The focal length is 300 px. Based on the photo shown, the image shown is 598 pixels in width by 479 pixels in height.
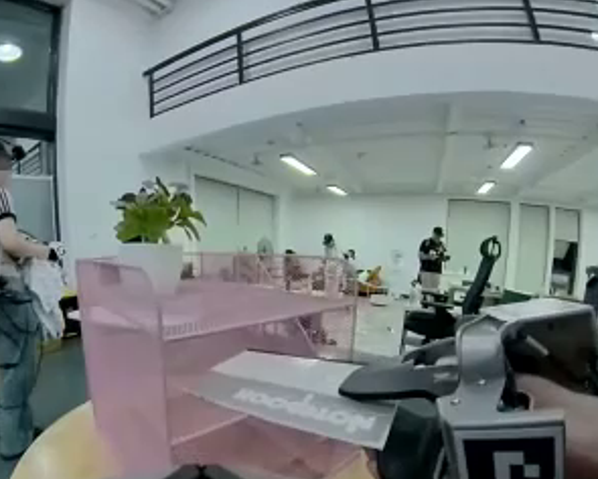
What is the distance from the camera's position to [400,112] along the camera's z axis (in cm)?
332.0

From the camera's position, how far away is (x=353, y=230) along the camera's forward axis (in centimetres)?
762.1

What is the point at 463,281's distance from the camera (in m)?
6.61

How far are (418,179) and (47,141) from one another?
6.51 meters

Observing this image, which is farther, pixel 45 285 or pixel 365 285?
pixel 365 285

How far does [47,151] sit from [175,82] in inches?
76.01

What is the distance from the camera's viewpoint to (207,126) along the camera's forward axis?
141.03 inches

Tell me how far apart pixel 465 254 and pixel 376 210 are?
7.500 feet

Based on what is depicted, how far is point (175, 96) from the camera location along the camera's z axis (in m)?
3.90

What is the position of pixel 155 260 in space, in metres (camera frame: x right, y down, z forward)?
(-0.167, 0.020, 0.333)

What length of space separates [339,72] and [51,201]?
11.406 feet

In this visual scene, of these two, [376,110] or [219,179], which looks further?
[219,179]

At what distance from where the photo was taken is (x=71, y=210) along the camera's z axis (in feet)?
9.66

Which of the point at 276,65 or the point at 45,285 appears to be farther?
the point at 276,65

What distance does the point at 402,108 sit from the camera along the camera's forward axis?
318.3 cm

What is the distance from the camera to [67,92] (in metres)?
2.94

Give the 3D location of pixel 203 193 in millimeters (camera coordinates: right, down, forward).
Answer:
(-1652, -865, 5398)
